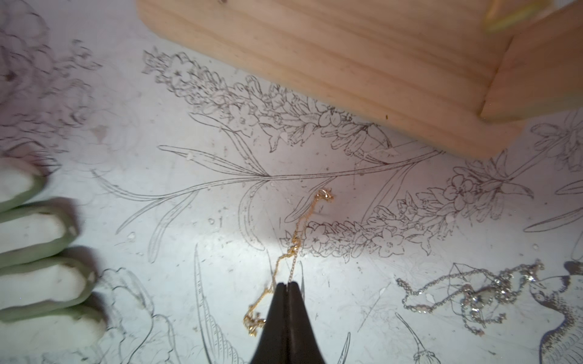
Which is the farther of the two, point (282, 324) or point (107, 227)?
point (107, 227)

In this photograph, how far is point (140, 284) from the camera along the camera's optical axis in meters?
0.161

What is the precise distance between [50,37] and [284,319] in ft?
0.761

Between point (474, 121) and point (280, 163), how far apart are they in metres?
0.122

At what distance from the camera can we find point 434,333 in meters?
0.150

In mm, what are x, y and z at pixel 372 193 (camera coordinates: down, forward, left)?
(10, 143, -60)

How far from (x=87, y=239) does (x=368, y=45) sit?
240 millimetres

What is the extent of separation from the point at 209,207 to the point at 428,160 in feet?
0.514

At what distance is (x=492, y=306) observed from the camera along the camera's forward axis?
14.5 centimetres

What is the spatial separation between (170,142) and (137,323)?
0.139 meters

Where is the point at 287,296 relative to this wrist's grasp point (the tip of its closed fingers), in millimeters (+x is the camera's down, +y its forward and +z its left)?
(-6, -12, 0)

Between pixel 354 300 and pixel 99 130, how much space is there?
0.222 meters

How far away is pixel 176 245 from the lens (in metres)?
0.156

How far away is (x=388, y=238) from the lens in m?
0.145

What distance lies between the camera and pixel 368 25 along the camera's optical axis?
122 mm

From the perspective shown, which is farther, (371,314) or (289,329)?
(371,314)

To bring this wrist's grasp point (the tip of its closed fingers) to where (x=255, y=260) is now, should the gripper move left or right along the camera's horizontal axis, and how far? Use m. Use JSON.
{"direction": "left", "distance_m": 0.023}

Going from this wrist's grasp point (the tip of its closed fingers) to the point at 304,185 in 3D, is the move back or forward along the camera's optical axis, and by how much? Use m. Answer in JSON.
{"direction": "forward", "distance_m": 0.050}

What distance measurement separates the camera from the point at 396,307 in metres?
0.150

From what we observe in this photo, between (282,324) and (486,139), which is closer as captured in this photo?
(282,324)

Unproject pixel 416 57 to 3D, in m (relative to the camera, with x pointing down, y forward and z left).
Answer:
(-0.067, 0.122, -0.078)

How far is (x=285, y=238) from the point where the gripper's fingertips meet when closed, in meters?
0.056

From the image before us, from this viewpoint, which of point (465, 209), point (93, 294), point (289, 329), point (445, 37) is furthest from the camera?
point (93, 294)

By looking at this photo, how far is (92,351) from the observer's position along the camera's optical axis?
170mm

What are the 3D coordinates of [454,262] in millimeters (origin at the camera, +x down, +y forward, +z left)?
(55, 144, -119)

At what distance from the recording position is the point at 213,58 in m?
0.141

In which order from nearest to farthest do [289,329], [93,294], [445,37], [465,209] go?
[289,329]
[445,37]
[465,209]
[93,294]
